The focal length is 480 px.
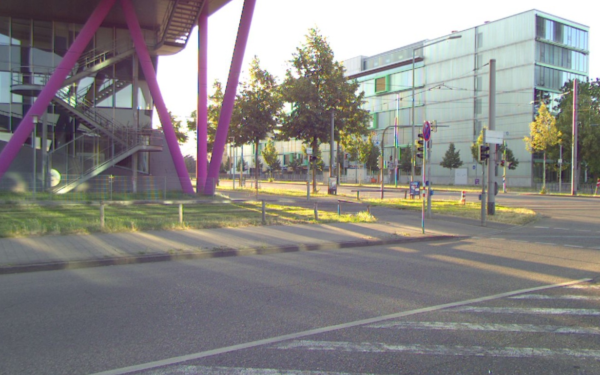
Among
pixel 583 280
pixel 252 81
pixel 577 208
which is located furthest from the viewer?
pixel 252 81

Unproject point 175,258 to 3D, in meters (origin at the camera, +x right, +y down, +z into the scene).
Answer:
(-2.38, 1.30, 9.06)

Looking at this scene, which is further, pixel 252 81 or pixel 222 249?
pixel 252 81

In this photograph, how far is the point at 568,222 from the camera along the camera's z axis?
17.4 meters

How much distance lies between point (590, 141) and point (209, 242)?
2452 inches

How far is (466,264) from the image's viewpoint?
29.1 feet

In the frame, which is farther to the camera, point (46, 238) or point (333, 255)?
point (46, 238)

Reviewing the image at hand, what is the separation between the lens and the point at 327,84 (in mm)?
37909

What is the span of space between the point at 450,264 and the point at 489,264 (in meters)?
0.68

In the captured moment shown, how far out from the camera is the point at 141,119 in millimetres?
35366

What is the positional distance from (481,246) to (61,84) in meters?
28.0

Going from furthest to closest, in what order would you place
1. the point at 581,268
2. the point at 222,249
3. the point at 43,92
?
the point at 43,92, the point at 222,249, the point at 581,268

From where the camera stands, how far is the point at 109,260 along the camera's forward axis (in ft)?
29.0

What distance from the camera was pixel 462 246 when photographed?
450 inches

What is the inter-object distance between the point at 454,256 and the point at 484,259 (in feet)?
1.83

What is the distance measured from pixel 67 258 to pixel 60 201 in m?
14.3

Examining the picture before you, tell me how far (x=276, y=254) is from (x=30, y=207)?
1387cm

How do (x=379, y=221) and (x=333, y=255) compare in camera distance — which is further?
(x=379, y=221)

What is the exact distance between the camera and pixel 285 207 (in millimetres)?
21422

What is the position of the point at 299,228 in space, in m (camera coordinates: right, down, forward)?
(-0.04, 1.10, 13.54)

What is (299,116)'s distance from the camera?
1461 inches

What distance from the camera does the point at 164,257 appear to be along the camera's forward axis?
929 centimetres

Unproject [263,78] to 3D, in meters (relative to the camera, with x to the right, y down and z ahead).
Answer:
(-3.75, -10.72, 48.87)
